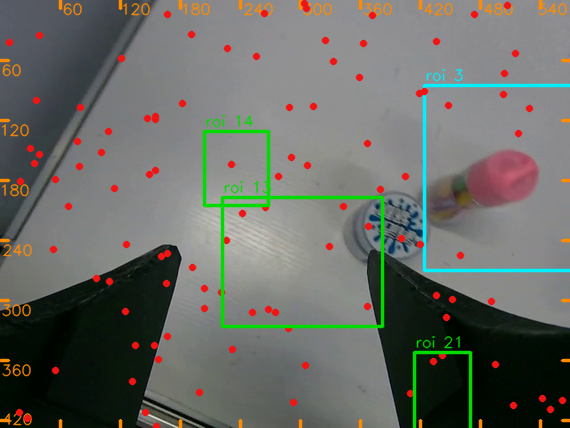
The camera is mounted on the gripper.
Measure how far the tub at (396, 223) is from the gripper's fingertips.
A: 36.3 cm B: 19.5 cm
B: 19.5 cm
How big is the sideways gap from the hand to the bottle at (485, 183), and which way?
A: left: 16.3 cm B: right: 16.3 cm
B: right: 16.3 cm
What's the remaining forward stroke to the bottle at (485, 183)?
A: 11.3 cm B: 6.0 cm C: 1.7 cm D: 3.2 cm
A: 11.3 cm
